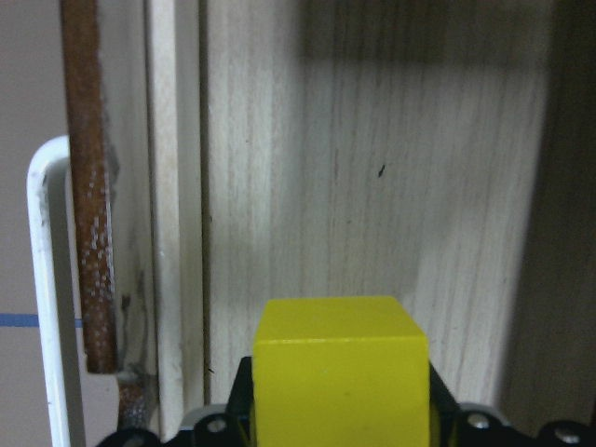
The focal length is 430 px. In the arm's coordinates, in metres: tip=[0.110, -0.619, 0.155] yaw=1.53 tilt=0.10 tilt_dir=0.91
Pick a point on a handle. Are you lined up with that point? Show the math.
Handle: pixel (42, 280)
Where the gripper would land: (321, 337)
Error right in the image ≈ -0.102 m
Error up in the image ≈ 0.041 m
Image right, in the arm's axes = (cos(yaw), sin(yaw)) = (cos(1.53), sin(1.53)) = (0.041, 0.999)
Image up, in the arm's axes = (-sin(yaw), cos(yaw)) = (-0.999, 0.041)
Move = error right × image right + error up × image up = -0.102 × (0.041, 0.999) + 0.041 × (-0.999, 0.041) = (-0.045, -0.100) m
Goal = tip + move = (0.110, -0.619) + (-0.045, -0.100) = (0.065, -0.719) m
Length of the move = √((-0.045)² + (-0.100)²) = 0.110 m
Lined up (within 0.02 m)? 0.110 ≥ 0.02, so no
